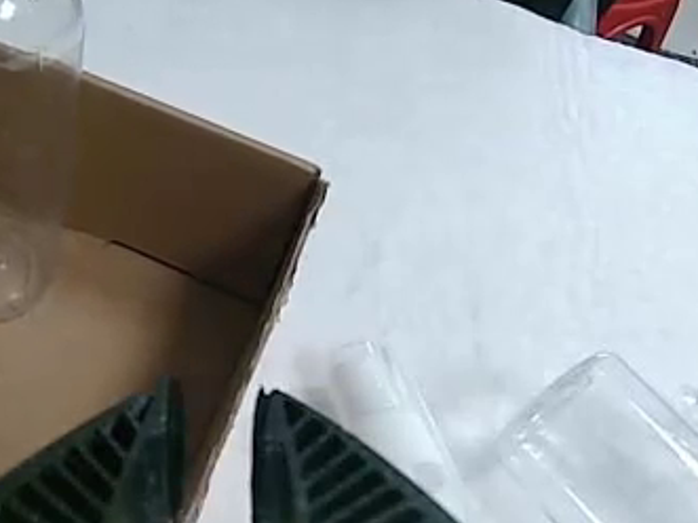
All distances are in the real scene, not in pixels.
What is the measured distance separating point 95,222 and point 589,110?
0.230 meters

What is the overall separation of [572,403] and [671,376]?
4.5 cm

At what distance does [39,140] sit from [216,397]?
0.083 meters

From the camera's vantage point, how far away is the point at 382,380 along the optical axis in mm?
271

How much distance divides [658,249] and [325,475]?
281 millimetres

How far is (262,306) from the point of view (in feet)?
0.927

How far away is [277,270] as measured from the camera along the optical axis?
272mm

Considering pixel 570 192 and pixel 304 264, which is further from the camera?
pixel 570 192

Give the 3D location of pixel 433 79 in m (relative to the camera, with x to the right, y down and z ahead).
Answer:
(0.034, -0.075, 0.398)

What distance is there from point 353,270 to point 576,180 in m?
0.117

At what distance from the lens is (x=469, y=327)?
0.996ft

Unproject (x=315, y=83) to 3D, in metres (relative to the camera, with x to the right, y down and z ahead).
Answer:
(-0.013, -0.070, 0.373)

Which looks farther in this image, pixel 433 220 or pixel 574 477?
pixel 433 220

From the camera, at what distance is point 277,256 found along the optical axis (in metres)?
0.270

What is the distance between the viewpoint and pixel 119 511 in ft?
0.335

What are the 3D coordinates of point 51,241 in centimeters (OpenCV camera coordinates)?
(-8.4, -0.6, 26.3)

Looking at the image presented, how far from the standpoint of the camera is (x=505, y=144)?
381 millimetres

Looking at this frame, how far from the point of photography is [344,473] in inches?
4.21

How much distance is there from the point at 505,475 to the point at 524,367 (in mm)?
44

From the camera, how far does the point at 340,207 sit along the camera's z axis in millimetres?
326

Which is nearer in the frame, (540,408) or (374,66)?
(540,408)
